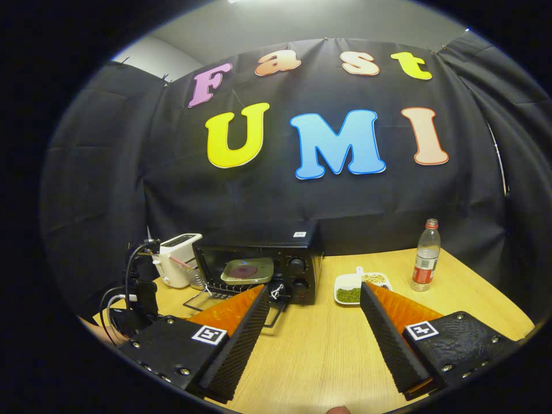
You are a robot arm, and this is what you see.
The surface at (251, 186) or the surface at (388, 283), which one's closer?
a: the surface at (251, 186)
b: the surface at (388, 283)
b: the surface at (388, 283)
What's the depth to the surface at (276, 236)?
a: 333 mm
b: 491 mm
b: 491 mm
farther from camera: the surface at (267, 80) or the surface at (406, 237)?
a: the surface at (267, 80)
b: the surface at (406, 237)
a: the surface at (267, 80)
